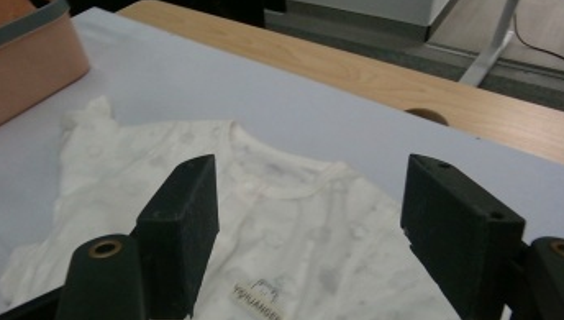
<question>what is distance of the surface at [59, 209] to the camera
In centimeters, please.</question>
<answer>approximately 29.1 centimeters</answer>
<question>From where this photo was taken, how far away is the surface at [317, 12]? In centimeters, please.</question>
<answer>approximately 183.1 centimeters</answer>
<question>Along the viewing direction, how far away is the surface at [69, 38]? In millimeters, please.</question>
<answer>approximately 396 millimeters</answer>
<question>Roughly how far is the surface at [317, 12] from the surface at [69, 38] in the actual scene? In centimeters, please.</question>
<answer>approximately 162.0 centimeters</answer>
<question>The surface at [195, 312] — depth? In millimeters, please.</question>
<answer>approximately 223 millimeters</answer>
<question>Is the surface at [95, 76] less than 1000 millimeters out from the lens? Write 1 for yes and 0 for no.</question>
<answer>1</answer>
